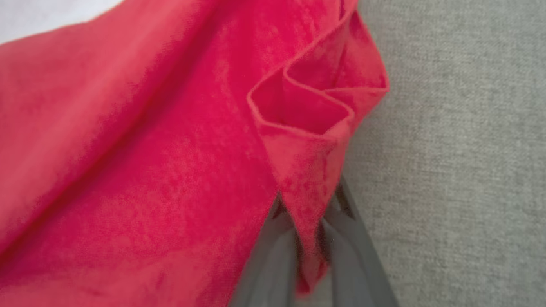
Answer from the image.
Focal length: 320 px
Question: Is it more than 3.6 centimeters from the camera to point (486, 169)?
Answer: Yes.

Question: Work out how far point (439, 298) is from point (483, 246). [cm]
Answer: Approximately 1.9 centimeters.

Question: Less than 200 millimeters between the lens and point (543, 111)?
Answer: Yes.

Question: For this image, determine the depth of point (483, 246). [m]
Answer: The depth is 0.079 meters.

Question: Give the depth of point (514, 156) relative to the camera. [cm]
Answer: Approximately 8.3 centimeters.

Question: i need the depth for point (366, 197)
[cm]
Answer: 9.2 centimeters, roughly.

